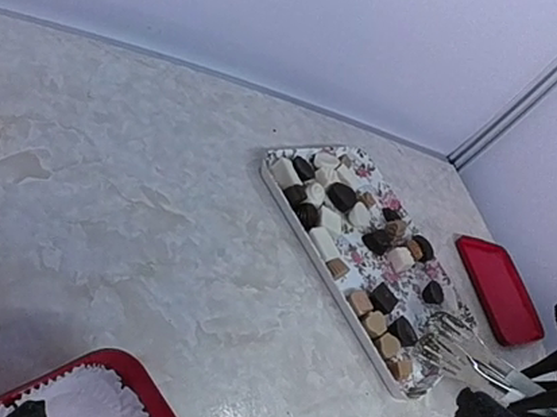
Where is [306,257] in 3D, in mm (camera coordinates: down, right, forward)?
(47, 28, 464)

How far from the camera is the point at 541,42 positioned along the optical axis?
73.5cm

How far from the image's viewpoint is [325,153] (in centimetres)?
57.7

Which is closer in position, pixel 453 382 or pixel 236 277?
pixel 236 277

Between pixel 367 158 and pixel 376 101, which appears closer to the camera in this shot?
pixel 367 158

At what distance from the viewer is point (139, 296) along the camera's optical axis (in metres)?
0.326

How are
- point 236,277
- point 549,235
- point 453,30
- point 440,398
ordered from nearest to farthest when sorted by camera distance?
point 236,277
point 440,398
point 453,30
point 549,235

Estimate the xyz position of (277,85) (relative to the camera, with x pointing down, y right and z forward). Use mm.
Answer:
(-170, -1, 647)

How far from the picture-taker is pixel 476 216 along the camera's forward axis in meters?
0.831

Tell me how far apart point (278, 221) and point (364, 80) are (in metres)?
0.326

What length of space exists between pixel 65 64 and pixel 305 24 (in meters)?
0.304

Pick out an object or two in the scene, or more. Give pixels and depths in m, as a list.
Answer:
- chocolate [355, 215]: 0.531 m

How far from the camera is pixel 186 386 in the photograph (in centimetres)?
30.5

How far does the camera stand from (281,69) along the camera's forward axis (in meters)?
0.625

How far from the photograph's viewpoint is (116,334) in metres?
0.297

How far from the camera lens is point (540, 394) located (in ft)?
1.300

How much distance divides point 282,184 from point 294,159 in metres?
0.037

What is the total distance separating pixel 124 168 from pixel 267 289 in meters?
0.160
